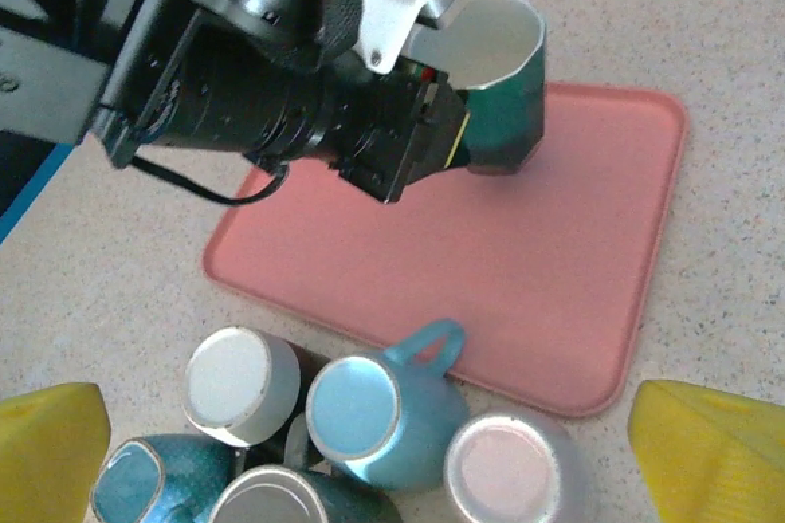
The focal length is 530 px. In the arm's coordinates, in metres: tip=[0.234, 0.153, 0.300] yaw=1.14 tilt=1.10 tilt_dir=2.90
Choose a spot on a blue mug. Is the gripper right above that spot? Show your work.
Blue mug: pixel (164, 482)
Spot straight below the gripper: (514, 505)
Offset right in the picture ≈ -0.198 m
Offset up in the picture ≈ 0.020 m
Picture right, in the arm's axes = (cos(yaw), sin(yaw)) = (cos(1.14), sin(1.14)) = (0.418, 0.909)
Picture up, in the arm's axes = (-sin(yaw), cos(yaw)) = (-0.909, 0.418)
Move = offset right × picture right + offset up × picture up = -0.198 × (0.418, 0.909) + 0.020 × (-0.909, 0.418) = (-0.101, -0.172) m
Target = tip + move = (0.234, 0.153) + (-0.101, -0.172) = (0.133, -0.019) m
Length of the move = √((-0.101)² + (-0.172)²) = 0.199 m
Lined up (within 0.02 m)? 0.199 ≥ 0.02, so no
